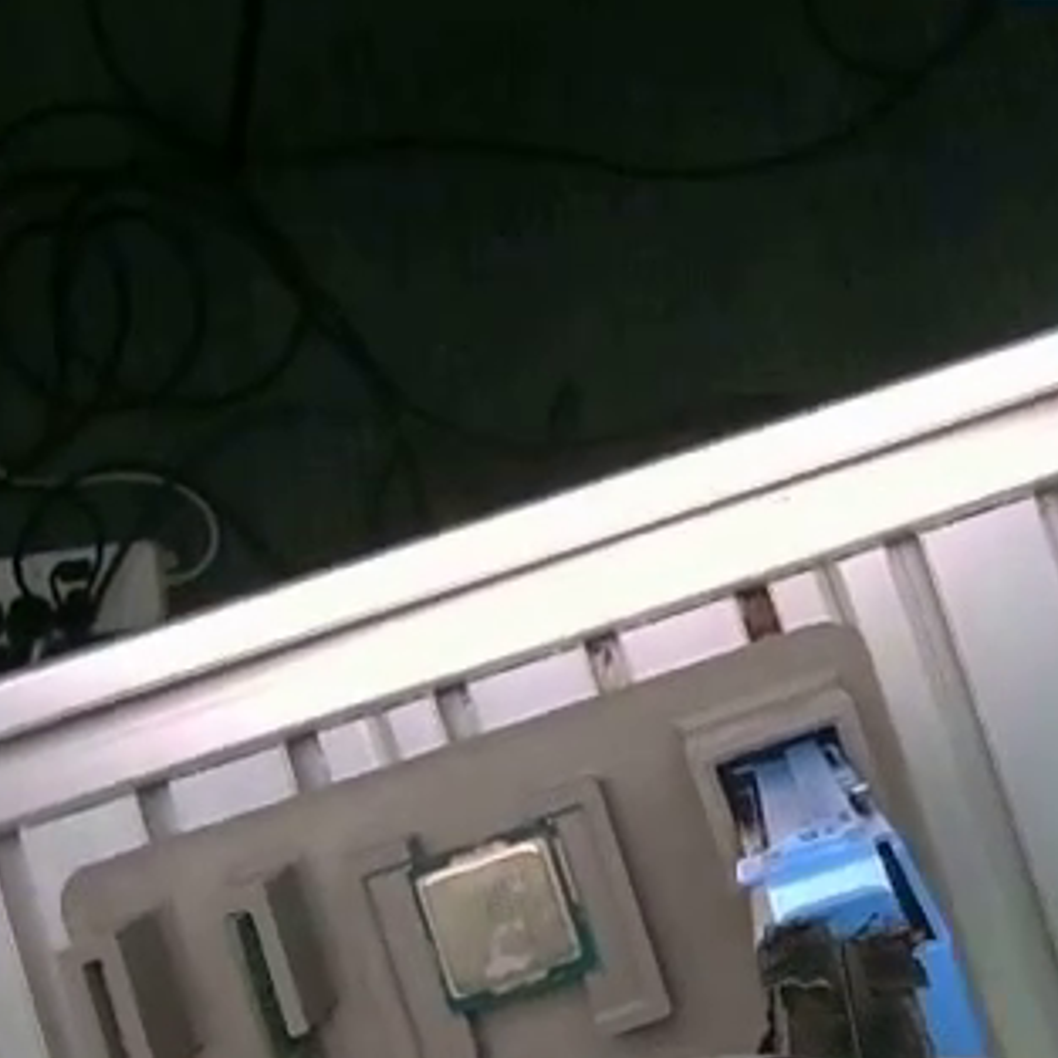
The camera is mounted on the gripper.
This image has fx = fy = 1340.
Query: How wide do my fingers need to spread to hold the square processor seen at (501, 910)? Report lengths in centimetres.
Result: 3cm.
